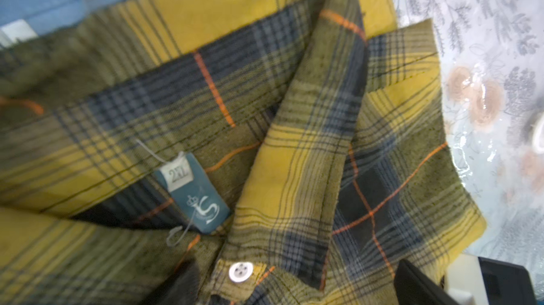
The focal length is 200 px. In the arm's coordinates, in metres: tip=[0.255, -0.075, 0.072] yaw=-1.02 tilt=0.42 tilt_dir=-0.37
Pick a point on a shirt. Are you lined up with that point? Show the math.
Shirt: pixel (269, 75)
Where the gripper would land: (290, 264)
Error right in the picture: about -0.004 m
Error up in the picture: about 0.083 m
Picture right, in the arm's axes = (cos(yaw), sin(yaw)) = (cos(-1.02), sin(-1.02)) = (0.523, -0.852)
Picture up, in the arm's axes = (-sin(yaw), cos(yaw)) = (0.852, 0.523)
Move = error right * picture right + error up * picture up = -0.004 * (0.523, -0.852) + 0.083 * (0.852, 0.523) = (0.069, 0.047) m
New position = tip + move = (0.255, -0.075) + (0.069, 0.047) = (0.324, -0.028) m
Length of the move = sqrt(0.069^2 + 0.047^2) = 0.083 m
Lined up (within 0.02 m)? 0.083 >= 0.02, so no
